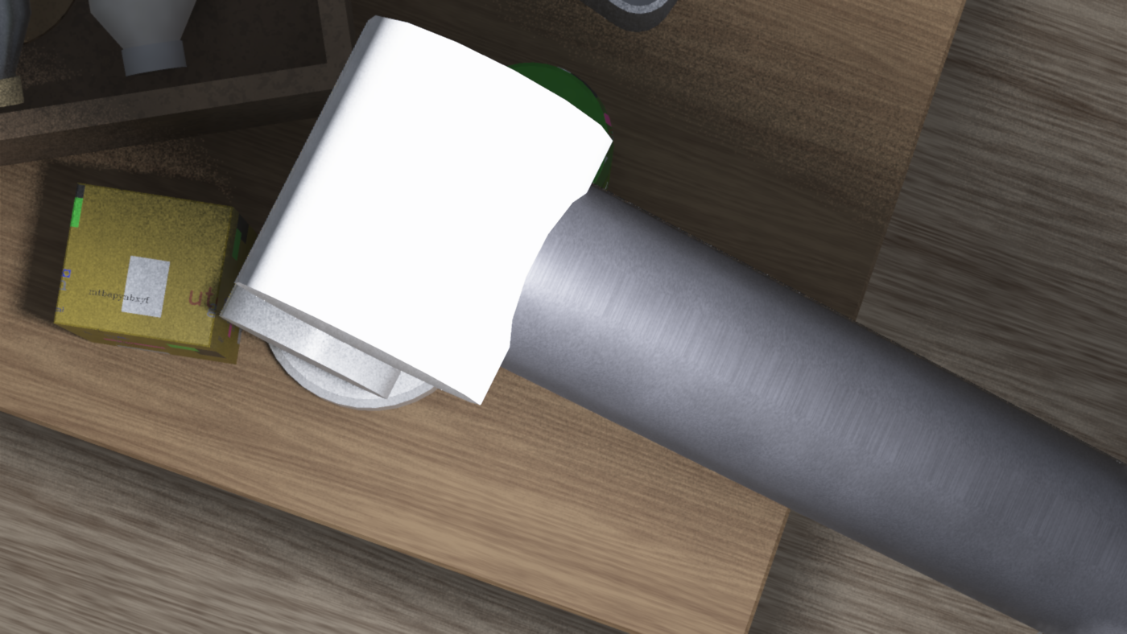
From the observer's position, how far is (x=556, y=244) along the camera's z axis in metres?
0.872

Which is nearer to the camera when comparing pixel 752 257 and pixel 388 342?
pixel 388 342

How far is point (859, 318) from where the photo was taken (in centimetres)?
212.2

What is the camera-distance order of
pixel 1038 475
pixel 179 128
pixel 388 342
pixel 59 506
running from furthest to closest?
pixel 59 506 > pixel 179 128 > pixel 1038 475 > pixel 388 342

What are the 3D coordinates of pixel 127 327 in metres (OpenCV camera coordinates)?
(-0.201, 0.005, 1.353)

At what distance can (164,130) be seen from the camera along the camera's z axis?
1.446m

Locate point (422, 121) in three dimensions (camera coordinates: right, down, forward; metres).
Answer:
(-0.041, -0.057, 0.849)

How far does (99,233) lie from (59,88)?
14.6 centimetres

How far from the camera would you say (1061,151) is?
6.999 ft

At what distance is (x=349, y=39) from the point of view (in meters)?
1.405

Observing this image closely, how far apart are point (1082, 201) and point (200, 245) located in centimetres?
94.8

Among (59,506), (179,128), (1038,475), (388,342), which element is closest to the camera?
(388,342)

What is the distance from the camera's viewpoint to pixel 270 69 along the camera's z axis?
4.843 ft

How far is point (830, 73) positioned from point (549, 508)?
26.2 cm

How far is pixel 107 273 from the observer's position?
135.5 centimetres

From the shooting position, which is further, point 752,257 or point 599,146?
point 752,257

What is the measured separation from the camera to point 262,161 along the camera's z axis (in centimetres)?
147.5

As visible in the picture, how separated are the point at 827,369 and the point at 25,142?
0.619m

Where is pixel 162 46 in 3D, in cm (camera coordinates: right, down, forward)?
(-19.5, -13.2, 142.4)

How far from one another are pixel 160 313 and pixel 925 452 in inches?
20.70

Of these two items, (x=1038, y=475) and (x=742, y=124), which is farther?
(x=742, y=124)

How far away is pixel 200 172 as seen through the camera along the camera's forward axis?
4.838ft

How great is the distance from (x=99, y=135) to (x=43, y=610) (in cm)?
75.0
